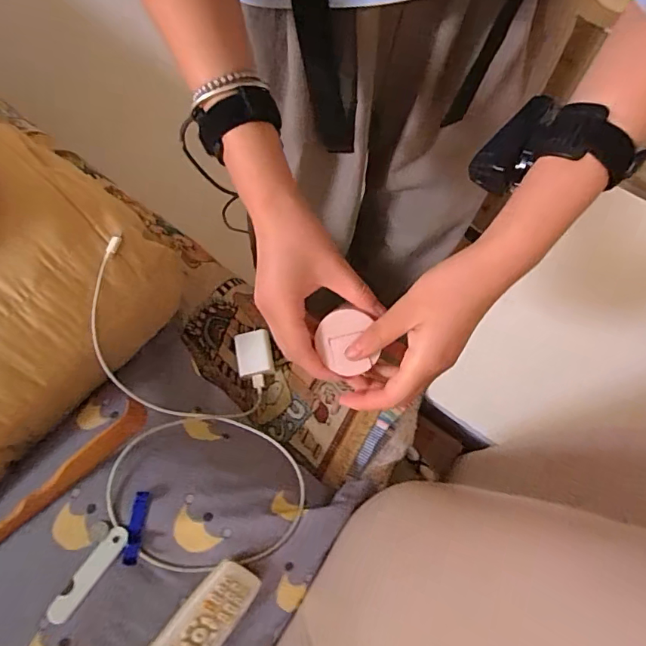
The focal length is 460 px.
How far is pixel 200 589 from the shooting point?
0.43 meters

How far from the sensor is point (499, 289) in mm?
297

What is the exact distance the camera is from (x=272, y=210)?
0.32 m

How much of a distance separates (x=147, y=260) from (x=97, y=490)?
0.25m

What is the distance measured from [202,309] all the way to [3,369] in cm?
26.1

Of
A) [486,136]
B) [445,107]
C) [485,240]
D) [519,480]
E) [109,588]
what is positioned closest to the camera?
[485,240]

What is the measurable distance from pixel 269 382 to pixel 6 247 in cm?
32.9

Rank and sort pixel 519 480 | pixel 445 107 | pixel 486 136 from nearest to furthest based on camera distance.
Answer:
1. pixel 445 107
2. pixel 486 136
3. pixel 519 480

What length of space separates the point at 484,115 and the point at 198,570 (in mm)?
557

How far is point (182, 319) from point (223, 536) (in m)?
0.31

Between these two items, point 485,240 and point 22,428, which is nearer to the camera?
point 485,240

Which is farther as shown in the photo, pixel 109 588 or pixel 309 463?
pixel 309 463

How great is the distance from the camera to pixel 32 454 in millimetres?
507

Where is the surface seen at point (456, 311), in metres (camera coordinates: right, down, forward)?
(0.087, -0.008, 0.299)

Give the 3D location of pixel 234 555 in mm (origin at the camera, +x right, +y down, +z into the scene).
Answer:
(-86, 226, 449)

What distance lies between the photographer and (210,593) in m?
0.42

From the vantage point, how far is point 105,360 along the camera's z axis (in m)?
0.50

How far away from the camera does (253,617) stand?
1.455ft

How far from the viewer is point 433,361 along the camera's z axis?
308 millimetres

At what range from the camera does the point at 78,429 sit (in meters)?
0.52

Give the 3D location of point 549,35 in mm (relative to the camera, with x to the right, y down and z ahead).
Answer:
(220, -279, 447)

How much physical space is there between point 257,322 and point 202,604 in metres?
0.34

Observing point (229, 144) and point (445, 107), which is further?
point (445, 107)
